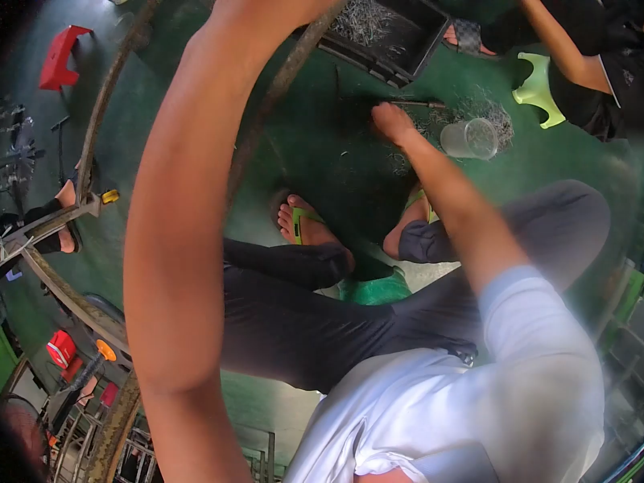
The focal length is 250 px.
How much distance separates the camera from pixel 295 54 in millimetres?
371

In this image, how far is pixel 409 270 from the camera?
0.715m

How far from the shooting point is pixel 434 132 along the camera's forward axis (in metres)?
0.572

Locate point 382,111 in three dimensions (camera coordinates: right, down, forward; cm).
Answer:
(12.6, -27.7, 46.5)

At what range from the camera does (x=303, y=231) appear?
59.9 cm

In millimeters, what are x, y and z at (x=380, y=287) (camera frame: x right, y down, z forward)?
(145, 114, 599)

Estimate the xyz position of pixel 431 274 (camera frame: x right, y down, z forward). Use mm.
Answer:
(349, 106, 735)

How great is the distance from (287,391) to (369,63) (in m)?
1.181

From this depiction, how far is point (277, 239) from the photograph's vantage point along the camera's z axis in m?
0.630

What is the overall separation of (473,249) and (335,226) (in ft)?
1.320

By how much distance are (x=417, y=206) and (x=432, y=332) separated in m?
0.325

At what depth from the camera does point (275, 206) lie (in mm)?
606

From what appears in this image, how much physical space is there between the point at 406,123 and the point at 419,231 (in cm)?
25.2

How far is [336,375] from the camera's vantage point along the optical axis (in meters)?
0.354

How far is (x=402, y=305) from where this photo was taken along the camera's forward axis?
443 mm

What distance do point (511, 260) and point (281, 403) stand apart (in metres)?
1.061

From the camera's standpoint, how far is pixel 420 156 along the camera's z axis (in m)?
0.398

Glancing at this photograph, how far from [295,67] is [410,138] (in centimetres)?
26.6
